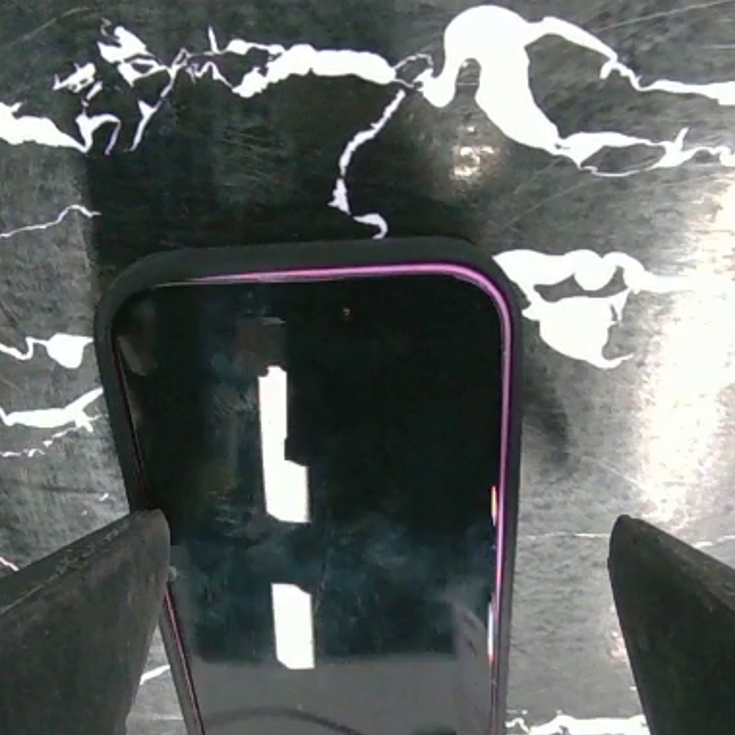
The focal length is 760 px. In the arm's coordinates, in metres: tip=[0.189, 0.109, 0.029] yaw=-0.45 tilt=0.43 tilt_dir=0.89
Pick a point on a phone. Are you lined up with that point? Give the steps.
Phone: at (314, 397)
Where the gripper would land: (383, 518)
Gap right in the picture ≈ -0.013 m
Gap up in the picture ≈ 0.027 m
Picture right, in the arm's axes = (cos(yaw), sin(yaw)) = (cos(-0.45), sin(-0.45)) = (0.900, -0.435)
Picture up, in the arm's axes = (-sin(yaw), cos(yaw)) = (0.435, 0.900)
Move = gap right × picture right + gap up × picture up = -0.013 × (0.900, -0.435) + 0.027 × (0.435, 0.900) = (0.000, 0.030) m
New position = tip + move = (0.189, 0.109) + (0.000, 0.030) = (0.189, 0.139) m
Distance to move = √(0.000² + 0.030²) = 0.030 m
Lined up (within 0.02 m)? 0.030 ≥ 0.02, so no
